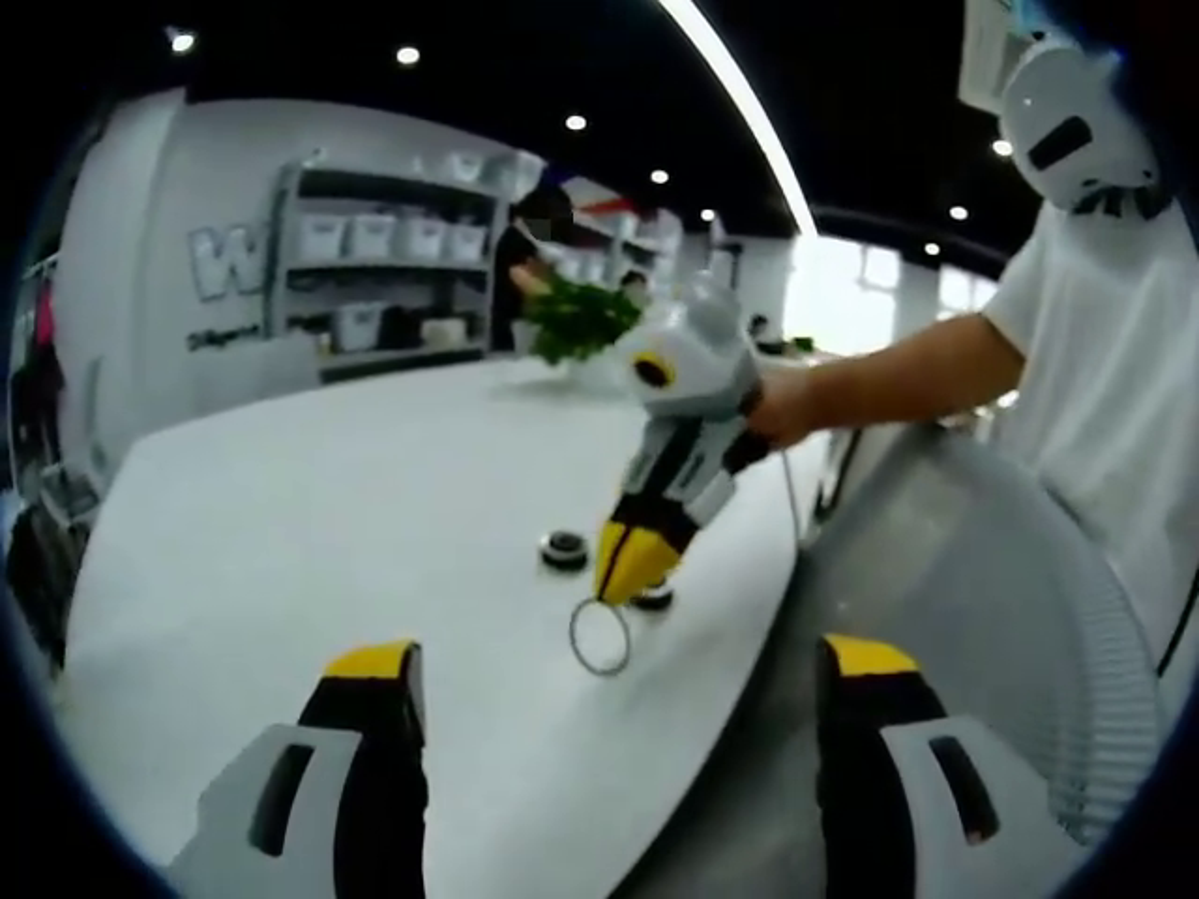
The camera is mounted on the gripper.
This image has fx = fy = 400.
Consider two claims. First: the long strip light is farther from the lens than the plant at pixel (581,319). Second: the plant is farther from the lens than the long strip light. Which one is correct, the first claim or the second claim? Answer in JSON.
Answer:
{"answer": "the first claim"}
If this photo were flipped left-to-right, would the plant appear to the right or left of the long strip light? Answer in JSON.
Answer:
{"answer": "right"}
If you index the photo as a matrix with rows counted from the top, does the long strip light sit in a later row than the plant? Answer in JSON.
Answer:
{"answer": "no"}
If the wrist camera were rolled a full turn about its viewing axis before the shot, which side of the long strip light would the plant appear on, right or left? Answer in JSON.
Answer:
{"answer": "left"}
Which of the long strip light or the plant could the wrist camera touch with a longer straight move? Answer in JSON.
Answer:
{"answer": "the long strip light"}
